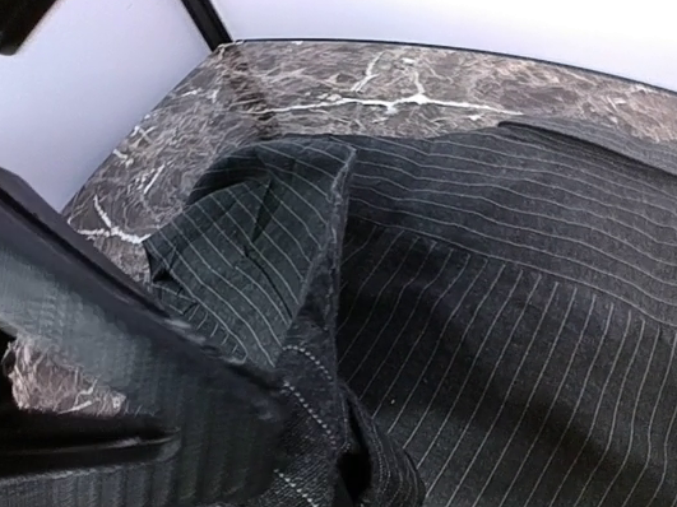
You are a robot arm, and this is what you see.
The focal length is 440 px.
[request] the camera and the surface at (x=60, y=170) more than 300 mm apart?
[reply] Yes
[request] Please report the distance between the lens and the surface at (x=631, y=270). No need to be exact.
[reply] 21 cm
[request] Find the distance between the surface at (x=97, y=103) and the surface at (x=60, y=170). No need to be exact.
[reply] 10 cm
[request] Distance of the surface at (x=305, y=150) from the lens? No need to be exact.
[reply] 32 cm
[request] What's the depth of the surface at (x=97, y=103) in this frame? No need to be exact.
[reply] 50 cm
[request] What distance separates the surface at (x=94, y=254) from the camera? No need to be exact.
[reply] 7 cm
